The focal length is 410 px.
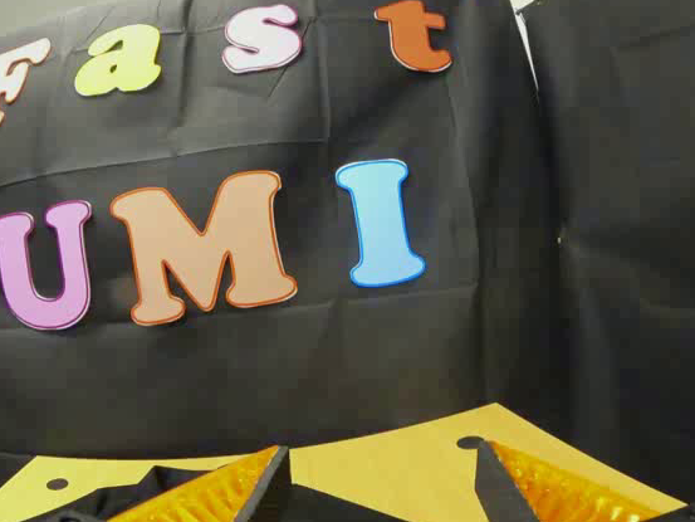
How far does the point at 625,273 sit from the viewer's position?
79.8 centimetres

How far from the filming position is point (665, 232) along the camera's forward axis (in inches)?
27.14

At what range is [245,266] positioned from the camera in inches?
31.34

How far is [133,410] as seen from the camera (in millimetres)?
727

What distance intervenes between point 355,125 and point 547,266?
23.08 inches

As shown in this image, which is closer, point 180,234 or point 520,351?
point 180,234

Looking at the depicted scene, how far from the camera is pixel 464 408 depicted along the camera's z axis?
2.796 ft

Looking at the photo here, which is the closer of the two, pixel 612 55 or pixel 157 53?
pixel 612 55

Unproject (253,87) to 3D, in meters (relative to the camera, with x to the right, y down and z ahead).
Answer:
(-0.211, -0.442, 0.838)

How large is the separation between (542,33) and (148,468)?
1.494 meters

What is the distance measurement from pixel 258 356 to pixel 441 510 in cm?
47.8

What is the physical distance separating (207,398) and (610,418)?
0.989 m

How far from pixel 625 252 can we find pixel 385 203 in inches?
22.18

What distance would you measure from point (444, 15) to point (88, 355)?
1291mm

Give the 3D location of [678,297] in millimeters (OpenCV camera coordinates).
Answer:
(699, 68, 673)

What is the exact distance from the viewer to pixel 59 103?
2.467 ft

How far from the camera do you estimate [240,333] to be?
785 millimetres

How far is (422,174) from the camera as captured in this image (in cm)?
88.1

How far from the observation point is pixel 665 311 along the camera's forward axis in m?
0.705

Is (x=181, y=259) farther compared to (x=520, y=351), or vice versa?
(x=520, y=351)

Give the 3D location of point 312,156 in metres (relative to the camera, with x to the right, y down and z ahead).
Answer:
(-0.074, -0.250, 0.845)
